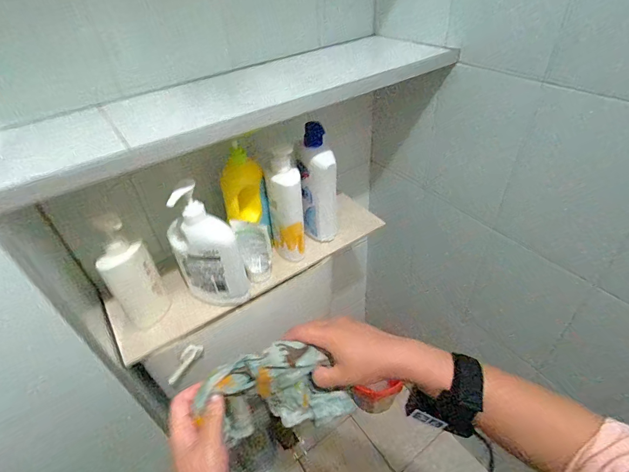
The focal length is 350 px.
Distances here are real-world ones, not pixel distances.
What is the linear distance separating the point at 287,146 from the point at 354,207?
295 mm

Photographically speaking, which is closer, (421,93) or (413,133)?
(421,93)

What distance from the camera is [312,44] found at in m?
0.767

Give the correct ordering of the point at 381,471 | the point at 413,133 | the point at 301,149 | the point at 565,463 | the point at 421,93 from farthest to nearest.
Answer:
the point at 381,471, the point at 413,133, the point at 421,93, the point at 301,149, the point at 565,463

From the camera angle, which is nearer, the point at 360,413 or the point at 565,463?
the point at 565,463

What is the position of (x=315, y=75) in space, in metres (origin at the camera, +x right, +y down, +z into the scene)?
(0.001, -0.367, 0.807)

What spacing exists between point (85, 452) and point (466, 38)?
109.4 centimetres

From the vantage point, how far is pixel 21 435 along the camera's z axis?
61.7cm

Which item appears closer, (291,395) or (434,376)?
(434,376)

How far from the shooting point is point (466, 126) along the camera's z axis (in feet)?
2.510

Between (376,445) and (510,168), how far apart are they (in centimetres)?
108.7

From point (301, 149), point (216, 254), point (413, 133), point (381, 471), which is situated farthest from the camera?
point (381, 471)

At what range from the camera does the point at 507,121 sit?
2.213 feet

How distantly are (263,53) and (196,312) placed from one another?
1.802 ft

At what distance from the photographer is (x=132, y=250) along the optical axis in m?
0.568

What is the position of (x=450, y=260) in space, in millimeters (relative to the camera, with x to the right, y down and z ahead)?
(398, 71, 1034)

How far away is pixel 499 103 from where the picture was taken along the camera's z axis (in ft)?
2.178

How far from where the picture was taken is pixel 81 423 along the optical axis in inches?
28.40

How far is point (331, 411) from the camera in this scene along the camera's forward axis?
1.275 feet

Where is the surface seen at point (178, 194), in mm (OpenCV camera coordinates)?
(-196, -59, 507)

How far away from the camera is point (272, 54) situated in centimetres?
74.1

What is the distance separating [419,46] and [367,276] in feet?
2.511

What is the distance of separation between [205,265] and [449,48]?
611 mm
